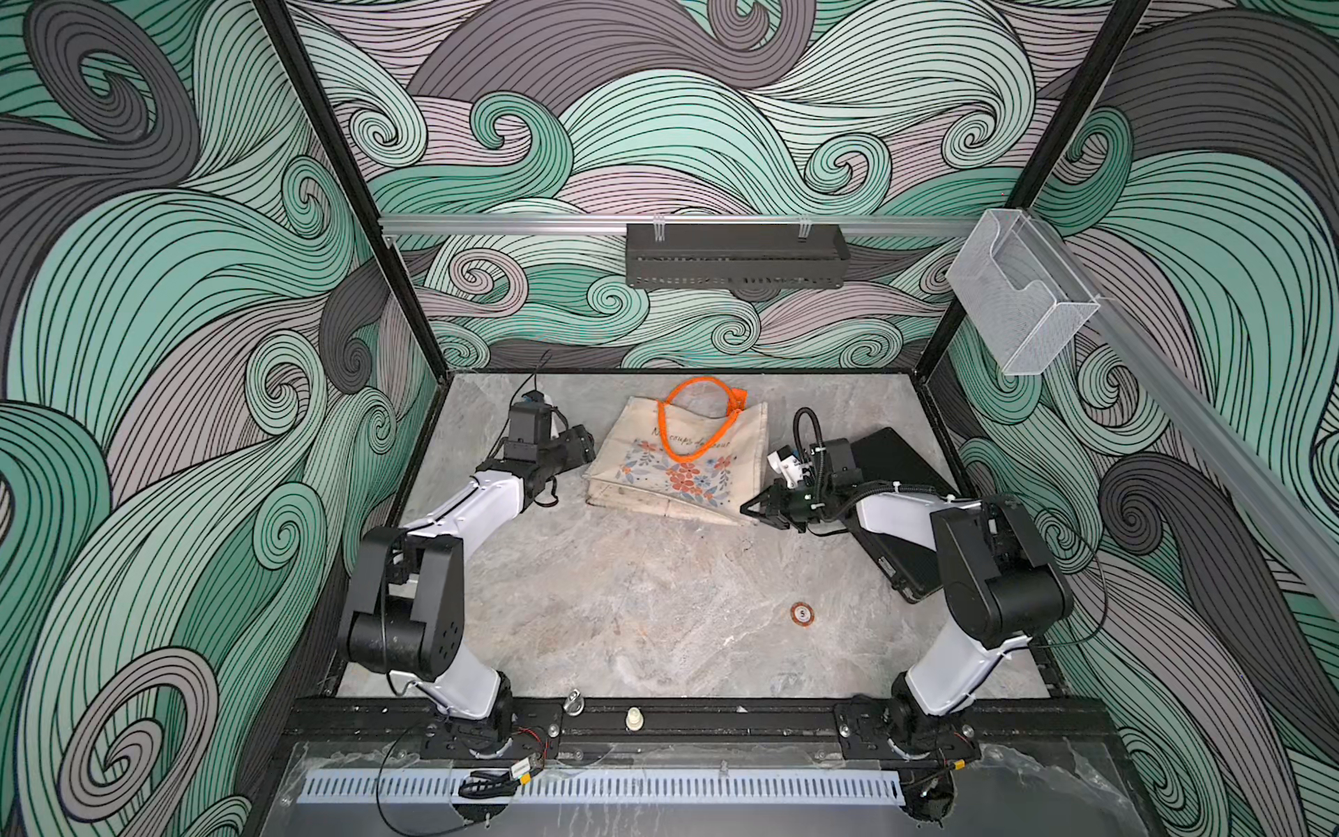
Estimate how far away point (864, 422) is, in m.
1.141
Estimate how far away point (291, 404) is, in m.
0.780
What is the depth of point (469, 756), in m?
0.728
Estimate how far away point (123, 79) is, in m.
0.533
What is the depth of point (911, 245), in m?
1.027
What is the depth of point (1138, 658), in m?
0.725
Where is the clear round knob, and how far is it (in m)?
(575, 705), 0.752 m
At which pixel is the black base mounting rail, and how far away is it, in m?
(554, 722), 0.755 m
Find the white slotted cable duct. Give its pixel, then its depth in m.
(519, 786), 0.708 m
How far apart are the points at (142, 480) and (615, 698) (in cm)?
65.9
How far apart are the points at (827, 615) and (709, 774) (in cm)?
30.8
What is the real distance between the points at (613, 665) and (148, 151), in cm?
88.9
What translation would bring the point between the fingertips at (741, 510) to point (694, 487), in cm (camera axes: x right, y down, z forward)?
-8.4, -3.6, 4.9
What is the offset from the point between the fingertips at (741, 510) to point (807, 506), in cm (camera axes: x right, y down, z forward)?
9.1, -2.9, -10.7
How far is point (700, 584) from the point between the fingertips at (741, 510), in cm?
15.0
